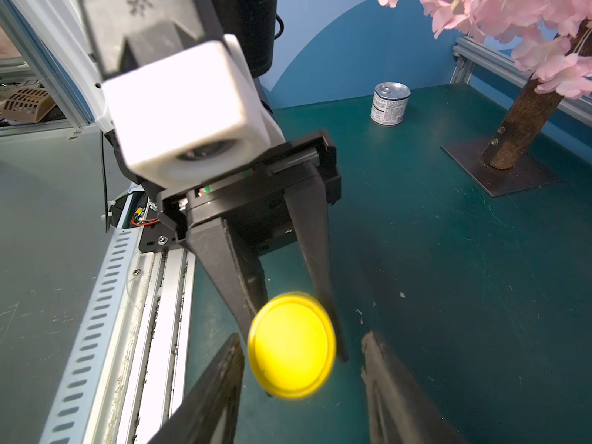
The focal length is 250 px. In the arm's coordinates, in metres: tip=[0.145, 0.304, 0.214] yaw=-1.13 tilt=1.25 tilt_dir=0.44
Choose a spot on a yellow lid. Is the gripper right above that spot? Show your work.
Yellow lid: pixel (292, 335)
Where the gripper would land: (300, 350)
Gap right in the image ≈ -0.003 m
Gap up in the image ≈ 0.004 m
Image right, in the arm's axes = (cos(yaw), sin(yaw)) = (cos(-1.13), sin(-1.13)) = (0.427, -0.904)
Image up, in the arm's axes = (-sin(yaw), cos(yaw)) = (0.904, 0.427)
Move = gap right · image right + gap up · image up = -0.003 · (0.427, -0.904) + 0.004 · (0.904, 0.427) = (0.002, 0.004) m
Goal = tip + move = (0.145, 0.304) + (0.002, 0.004) = (0.147, 0.308) m
Length of the move = √(0.002² + 0.004²) = 0.004 m
Lined up (within 0.02 m)? 0.004 < 0.02, so yes
